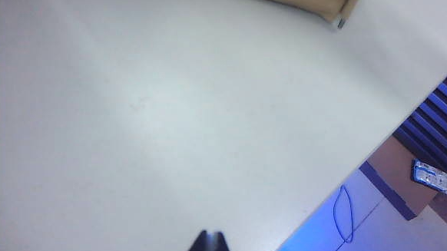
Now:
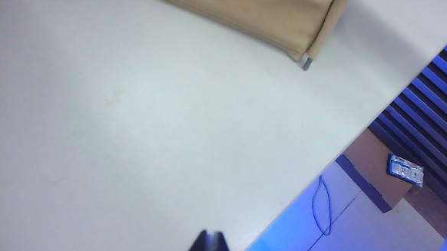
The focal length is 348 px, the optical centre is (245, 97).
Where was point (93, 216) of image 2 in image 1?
[120, 220]
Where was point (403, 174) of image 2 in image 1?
[428, 181]
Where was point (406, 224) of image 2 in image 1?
[431, 232]
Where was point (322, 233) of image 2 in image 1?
[344, 241]
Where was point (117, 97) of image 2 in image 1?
[143, 103]
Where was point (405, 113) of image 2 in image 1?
[430, 118]
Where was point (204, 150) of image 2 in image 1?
[228, 155]
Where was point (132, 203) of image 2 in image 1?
[158, 208]
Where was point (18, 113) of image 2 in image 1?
[48, 118]
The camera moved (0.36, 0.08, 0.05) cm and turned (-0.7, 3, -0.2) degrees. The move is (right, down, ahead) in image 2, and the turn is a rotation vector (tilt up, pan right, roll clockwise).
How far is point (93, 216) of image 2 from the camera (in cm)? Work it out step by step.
Same point in image 1: (120, 220)
Lens distortion: small
Without the rotation = (120, 220) rotated by (0.7, -3, 0.2) degrees = (99, 217)
Shift in x = 99 - 93 = 6 px, too small to triangulate
Depth by eye ~ 22.5 cm
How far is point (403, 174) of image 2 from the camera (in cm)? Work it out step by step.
Same point in image 1: (428, 181)
Lens distortion: small
Without the rotation = (428, 181) rotated by (0.7, -3, 0.2) degrees = (405, 175)
Shift in x = 405 - 403 = 2 px, too small to triangulate
Depth by eye ~ 124.6 cm
